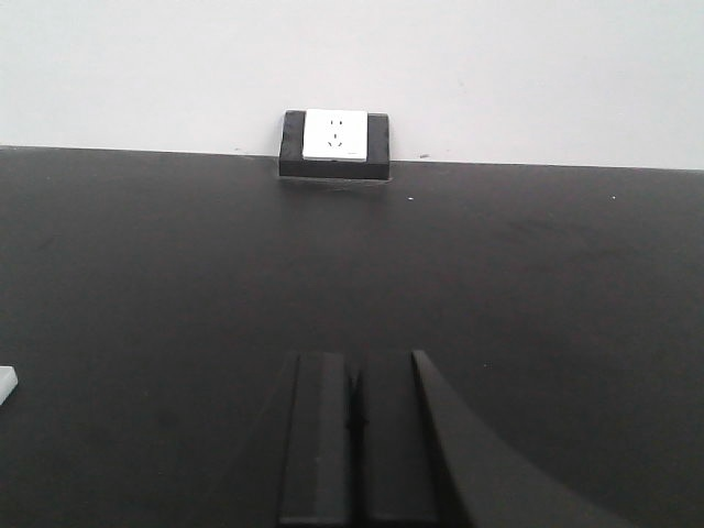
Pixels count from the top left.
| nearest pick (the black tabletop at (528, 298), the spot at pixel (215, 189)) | the black tabletop at (528, 298) |
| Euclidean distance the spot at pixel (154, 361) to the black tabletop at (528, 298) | 30.5 centimetres |
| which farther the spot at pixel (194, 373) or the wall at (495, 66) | the wall at (495, 66) |
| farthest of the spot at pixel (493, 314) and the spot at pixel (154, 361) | the spot at pixel (493, 314) |
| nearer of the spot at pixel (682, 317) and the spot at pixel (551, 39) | the spot at pixel (682, 317) |
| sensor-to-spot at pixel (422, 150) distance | 80.3 centimetres |
